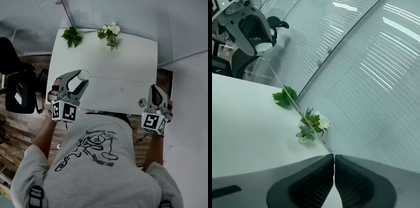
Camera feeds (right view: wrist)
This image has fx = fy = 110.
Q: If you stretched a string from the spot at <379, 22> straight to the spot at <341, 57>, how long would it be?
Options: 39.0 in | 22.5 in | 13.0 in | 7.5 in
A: 13.0 in
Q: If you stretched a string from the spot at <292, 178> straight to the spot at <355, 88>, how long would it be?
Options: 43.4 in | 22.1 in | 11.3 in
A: 22.1 in
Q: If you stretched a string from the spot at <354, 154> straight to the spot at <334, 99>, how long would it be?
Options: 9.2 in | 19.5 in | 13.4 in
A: 13.4 in
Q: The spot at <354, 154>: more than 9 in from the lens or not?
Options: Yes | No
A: Yes
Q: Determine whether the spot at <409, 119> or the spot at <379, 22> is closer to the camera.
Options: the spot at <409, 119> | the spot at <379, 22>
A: the spot at <409, 119>
